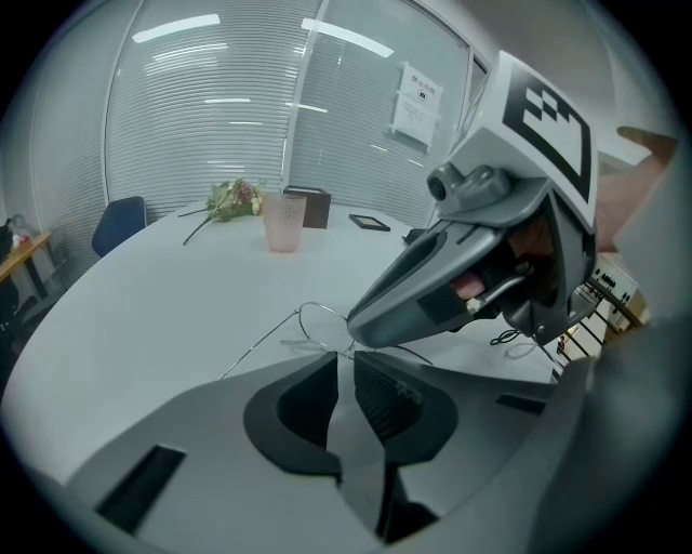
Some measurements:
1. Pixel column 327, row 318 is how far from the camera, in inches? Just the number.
6.9
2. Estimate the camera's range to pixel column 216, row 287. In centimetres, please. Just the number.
17.6
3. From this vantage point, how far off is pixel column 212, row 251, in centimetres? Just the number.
24.2
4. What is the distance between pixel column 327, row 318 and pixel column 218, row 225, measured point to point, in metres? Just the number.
0.395
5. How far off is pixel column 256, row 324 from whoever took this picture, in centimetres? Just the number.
14.9
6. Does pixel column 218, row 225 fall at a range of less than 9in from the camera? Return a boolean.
False
